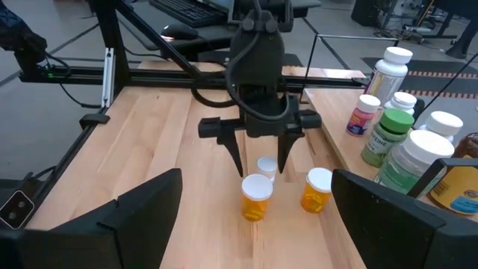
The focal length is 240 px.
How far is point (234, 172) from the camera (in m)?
0.461
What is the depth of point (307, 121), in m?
0.353
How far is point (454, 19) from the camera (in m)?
3.820
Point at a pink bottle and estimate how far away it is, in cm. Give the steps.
Location: (369, 101)
Edges: (354, 135), (371, 96)
Apparent span = √((371 − 354)² + (135 − 96)²) = 43 px
True span ≈ 8.4 cm
Distance = focal length × true span ÷ apparent span = 240 × 8.4 ÷ 43 = 46.9 cm
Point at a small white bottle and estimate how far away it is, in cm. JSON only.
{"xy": [444, 123], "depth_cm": 37.9}
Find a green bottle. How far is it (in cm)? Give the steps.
Location: (392, 127)
Edges: (373, 165), (400, 110)
Apparent span = √((400 − 373)² + (165 − 110)²) = 61 px
True span ≈ 10.3 cm
Distance = focal length × true span ÷ apparent span = 240 × 10.3 ÷ 61 = 40.5 cm
